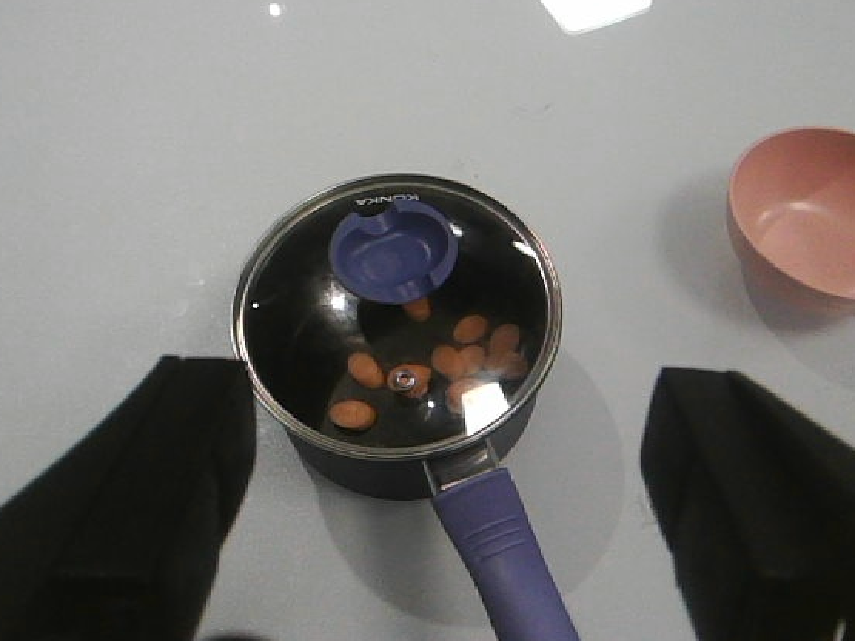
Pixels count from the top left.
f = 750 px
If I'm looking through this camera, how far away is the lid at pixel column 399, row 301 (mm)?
~345 mm
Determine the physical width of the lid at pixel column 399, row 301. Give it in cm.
~16.9 cm
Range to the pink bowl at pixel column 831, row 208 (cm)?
~51.5 cm
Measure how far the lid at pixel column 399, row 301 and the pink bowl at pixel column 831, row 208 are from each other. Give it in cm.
~33.3 cm
